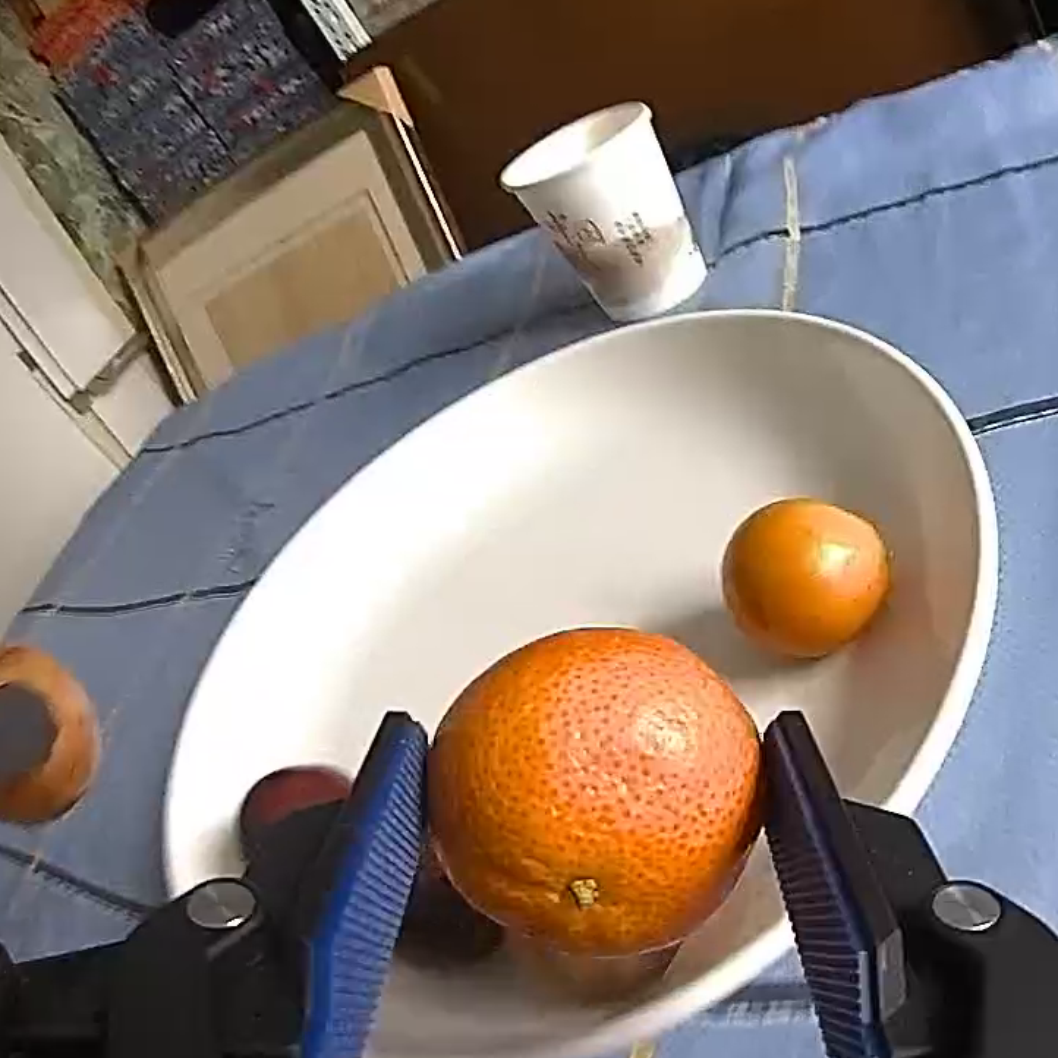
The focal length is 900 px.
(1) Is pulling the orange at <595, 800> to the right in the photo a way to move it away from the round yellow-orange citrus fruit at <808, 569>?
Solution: no
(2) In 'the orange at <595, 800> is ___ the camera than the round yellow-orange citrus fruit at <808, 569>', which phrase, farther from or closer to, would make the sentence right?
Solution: closer to
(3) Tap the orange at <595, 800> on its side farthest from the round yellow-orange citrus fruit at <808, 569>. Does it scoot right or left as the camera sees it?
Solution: right
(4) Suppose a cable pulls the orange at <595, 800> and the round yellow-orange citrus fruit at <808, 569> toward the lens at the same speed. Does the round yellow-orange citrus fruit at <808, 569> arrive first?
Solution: no
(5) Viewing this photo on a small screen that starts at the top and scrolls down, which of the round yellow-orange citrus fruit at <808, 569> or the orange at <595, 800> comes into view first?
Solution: the round yellow-orange citrus fruit
